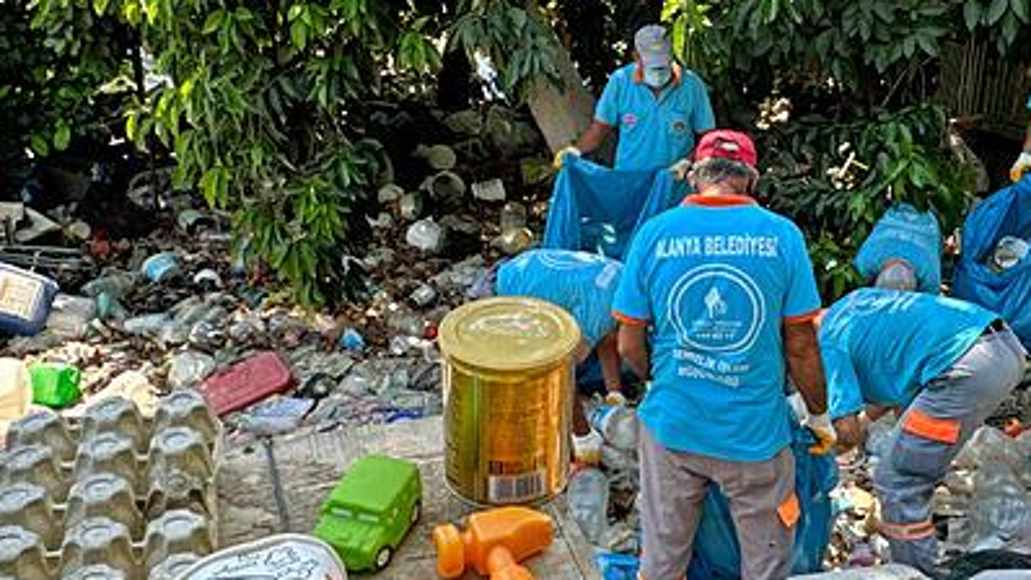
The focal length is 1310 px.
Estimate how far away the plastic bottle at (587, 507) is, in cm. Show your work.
Edge pixels: (593, 467), (593, 546)
True span: about 29.0 cm
Apparent span = 546 - 467 = 79 px
Depth = focal length * true span / apparent span = 1310 * 29.0 / 79 = 480.9 cm
